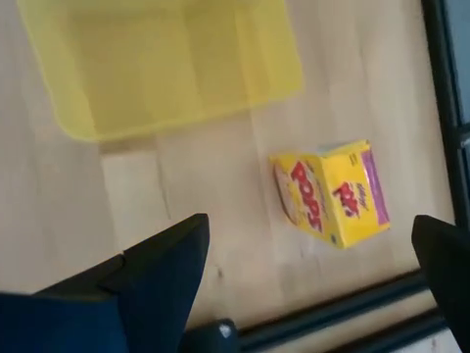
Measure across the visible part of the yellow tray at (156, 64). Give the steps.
True size ≈ 23.5 cm
Opposite edges: (42, 70), (301, 70)
Size in the image = 301 - 42 = 259 px
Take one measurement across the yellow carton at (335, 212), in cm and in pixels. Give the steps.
True size ≈ 6.9 cm
Opposite edges: (320, 151), (344, 247)
Size in the image = √((344 - 320)² + (247 - 151)²) = 99 px
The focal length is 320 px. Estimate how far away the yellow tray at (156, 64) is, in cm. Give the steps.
Distance = focal length × true size / size in the image = 320 × 23.5 / 259 = 29.0 cm
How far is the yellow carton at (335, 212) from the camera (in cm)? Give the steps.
Distance = focal length × true size / size in the image = 320 × 6.9 / 99 = 22.3 cm
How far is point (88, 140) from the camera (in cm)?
27.6
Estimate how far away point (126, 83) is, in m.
0.285
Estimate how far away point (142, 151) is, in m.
0.289
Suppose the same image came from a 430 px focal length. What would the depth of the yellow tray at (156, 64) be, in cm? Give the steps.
Distance = focal length × true size / size in the image = 430 × 23.5 / 259 = 39.0 cm
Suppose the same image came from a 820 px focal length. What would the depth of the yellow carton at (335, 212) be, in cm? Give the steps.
Distance = focal length × true size / size in the image = 820 × 6.9 / 99 = 57.2 cm
